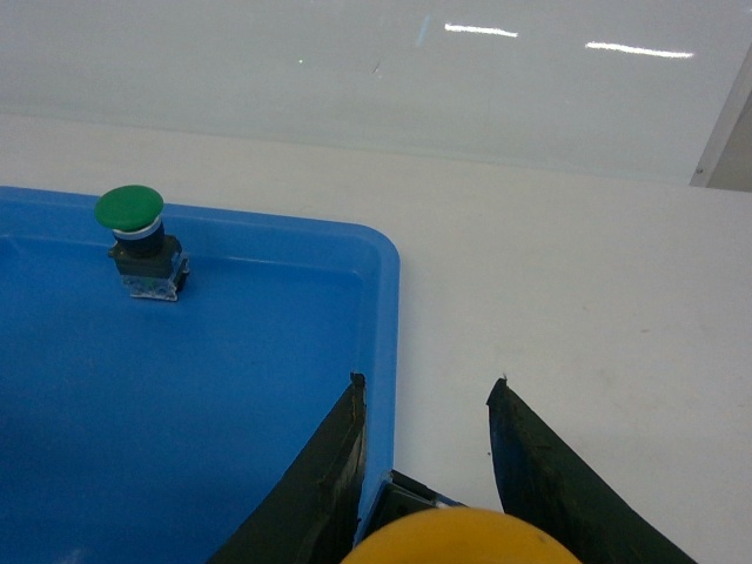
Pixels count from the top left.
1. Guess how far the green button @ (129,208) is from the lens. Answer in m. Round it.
Approximately 0.27 m.
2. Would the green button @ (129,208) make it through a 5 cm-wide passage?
Yes.
